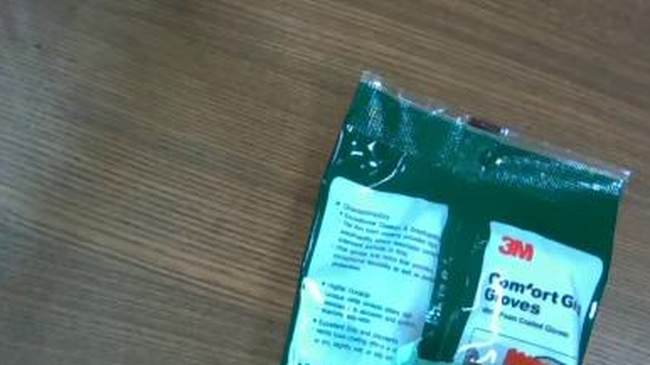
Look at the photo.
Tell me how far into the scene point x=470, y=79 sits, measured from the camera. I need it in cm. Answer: 26.6
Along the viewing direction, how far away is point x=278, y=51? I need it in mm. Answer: 248
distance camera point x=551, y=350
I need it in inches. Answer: 9.2
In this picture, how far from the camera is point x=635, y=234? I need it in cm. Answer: 27.1
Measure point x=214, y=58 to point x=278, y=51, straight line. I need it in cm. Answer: 2.9
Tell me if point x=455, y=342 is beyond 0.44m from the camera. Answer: no
